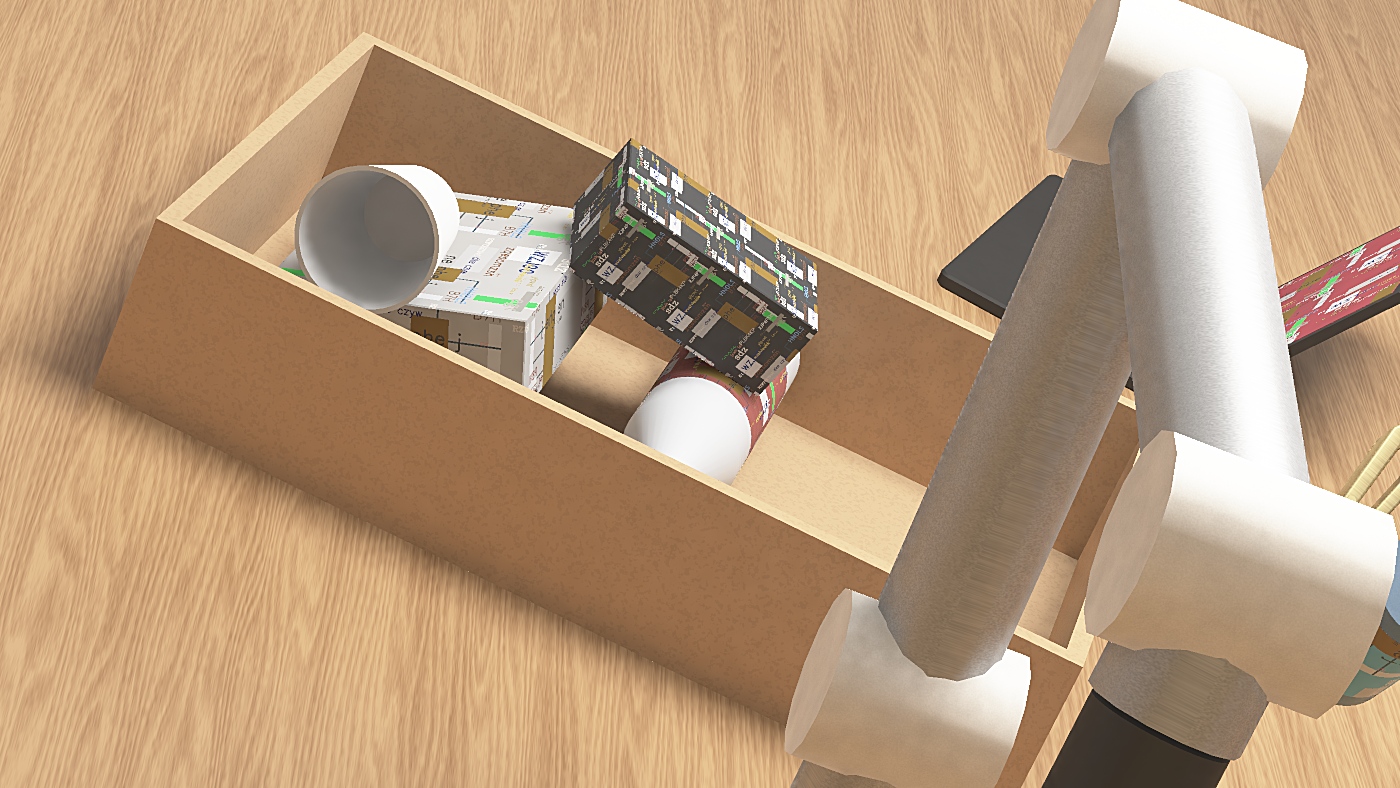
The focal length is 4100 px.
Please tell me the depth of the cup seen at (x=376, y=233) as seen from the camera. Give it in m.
Around 2.55 meters.

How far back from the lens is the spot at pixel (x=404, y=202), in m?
Around 2.55 meters.

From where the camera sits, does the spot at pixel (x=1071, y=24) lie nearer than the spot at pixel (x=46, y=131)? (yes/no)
No.

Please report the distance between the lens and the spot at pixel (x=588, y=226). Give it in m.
Around 2.59 meters.

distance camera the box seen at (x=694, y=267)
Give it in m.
Around 2.57 meters.

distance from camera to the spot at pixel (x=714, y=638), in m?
Around 2.41 meters.

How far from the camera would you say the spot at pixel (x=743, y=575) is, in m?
Around 2.39 meters.

